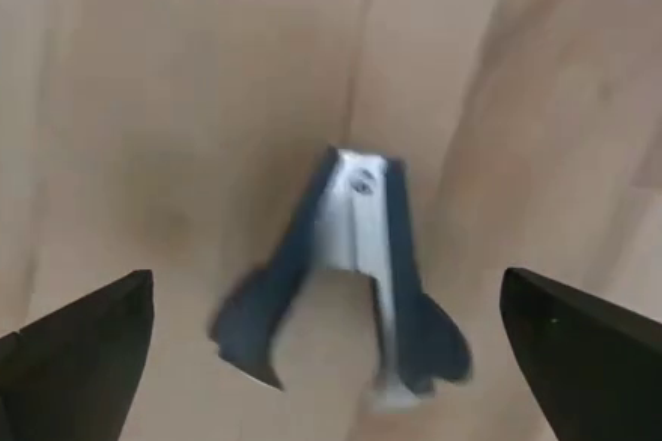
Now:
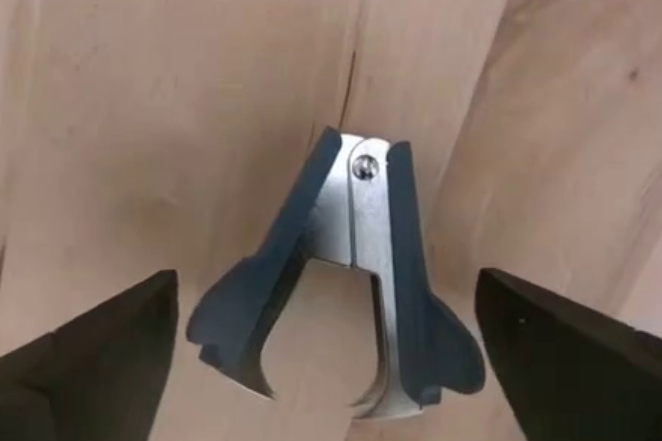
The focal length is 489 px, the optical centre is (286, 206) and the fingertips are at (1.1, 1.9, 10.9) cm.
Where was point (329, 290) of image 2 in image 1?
[333, 292]
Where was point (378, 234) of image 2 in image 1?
[376, 242]
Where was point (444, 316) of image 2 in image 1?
[436, 314]
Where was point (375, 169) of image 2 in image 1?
[373, 184]
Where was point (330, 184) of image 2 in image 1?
[332, 198]
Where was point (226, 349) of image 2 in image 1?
[241, 347]
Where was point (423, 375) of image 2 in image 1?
[418, 368]
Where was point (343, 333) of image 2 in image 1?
[347, 330]
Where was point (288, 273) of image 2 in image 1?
[296, 278]
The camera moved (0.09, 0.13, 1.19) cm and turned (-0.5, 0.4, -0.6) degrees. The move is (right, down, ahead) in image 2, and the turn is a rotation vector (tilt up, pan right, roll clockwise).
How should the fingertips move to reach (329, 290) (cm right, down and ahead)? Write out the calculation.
In image 1: (333, 292)
Lens distortion: small
With the camera's turn undone = (333, 292) rotated by (0.5, -0.4, 0.6) degrees = (329, 288)
Disparity in y = 288 - 290 = -2 px, too small to triangulate
Depth by eye ≈ 12.0 cm
Right of the camera = (x - centre x) × depth / focal length = (329 - 286) × 12.0 / 489 = 1.1 cm
Down from the camera = (y - centre y) × depth / focal length = (290 - 206) × 12.0 / 489 = 2.1 cm
From the fingertips = (right, down, depth) - fingertips = (1.1, 2.1, 12.0) - (1.1, 1.9, 10.9) = (0.0, 0.2, 1.1) cm
Between the fingers? maybe
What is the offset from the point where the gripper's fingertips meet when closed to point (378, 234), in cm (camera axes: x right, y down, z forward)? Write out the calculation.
In image 1: (376, 242)
Lens distortion: small
With the camera's turn undone = (376, 242) rotated by (0.5, -0.4, 0.6) degrees = (372, 239)
Disparity in x = 372 - 378 = -6 px, too small to triangulate
Depth by eye ≈ 9.9 cm
Right of the camera = (x - centre x) × depth / focal length = (378 - 286) × 9.9 / 489 = 1.9 cm
Down from the camera = (y - centre y) × depth / focal length = (234 - 206) × 9.9 / 489 = 0.6 cm
From the fingertips = (right, down, depth) - fingertips = (1.9, 0.6, 9.9) - (1.1, 1.9, 10.9) = (0.8, -1.3, -1.0) cm
Between the fingers? maybe
